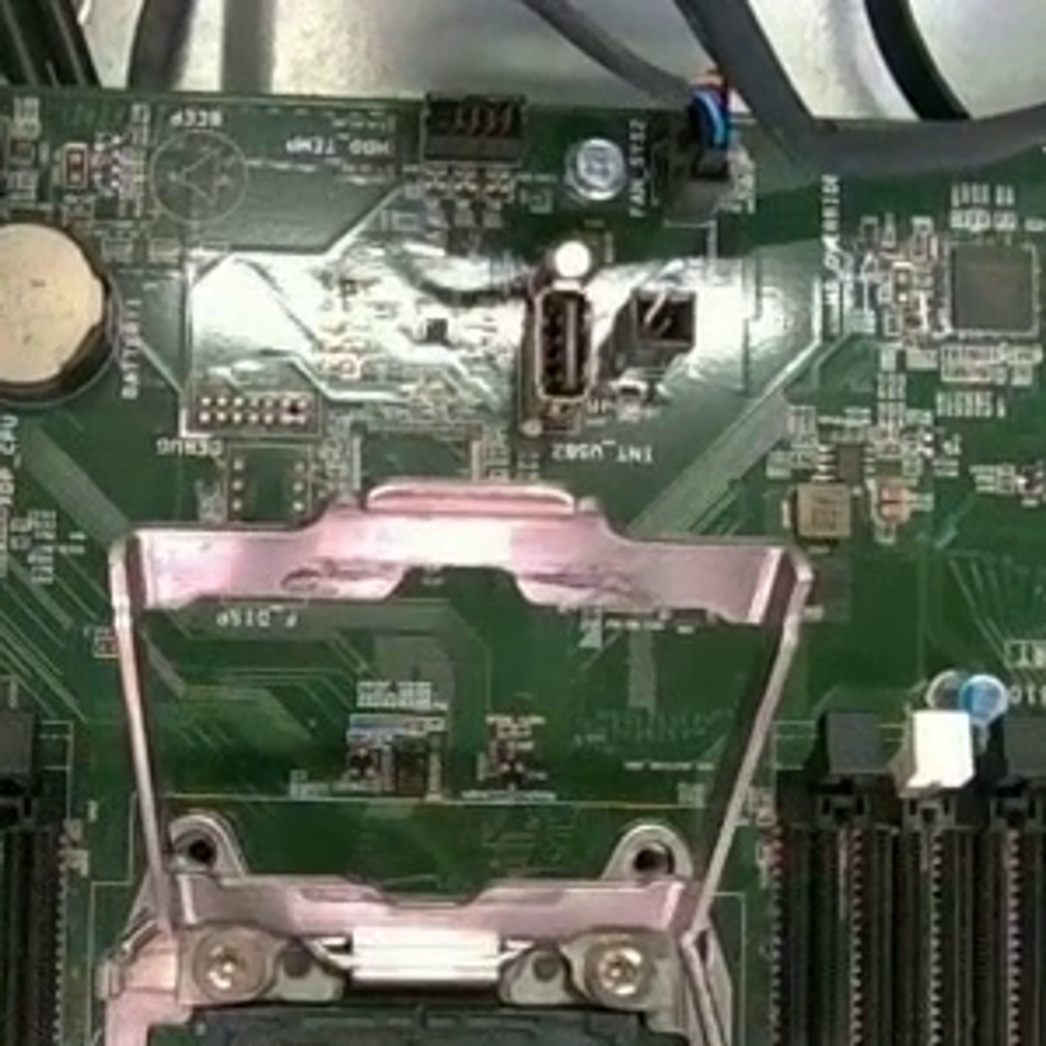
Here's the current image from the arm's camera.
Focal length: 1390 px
Question: I need the width of the chip at (x=995, y=274). Reply in plain English.
Answer: The breadth of the chip at (x=995, y=274) is about 1.1 centimetres.

Question: Tell me the distance from the camera to the chip at (x=995, y=274). Reply in plain English.
Answer: The chip at (x=995, y=274) sits 17.8 centimetres from the camera.

